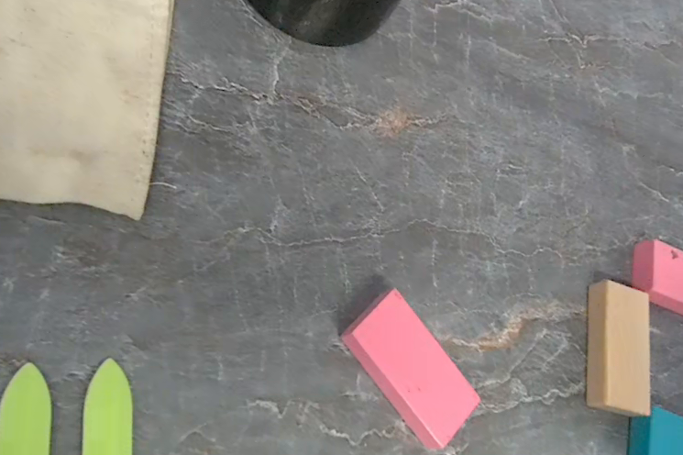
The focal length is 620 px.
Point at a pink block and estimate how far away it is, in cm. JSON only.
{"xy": [388, 338], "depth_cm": 26.0}
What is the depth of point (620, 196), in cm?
35.8
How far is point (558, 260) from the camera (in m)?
0.327
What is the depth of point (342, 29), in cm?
29.3
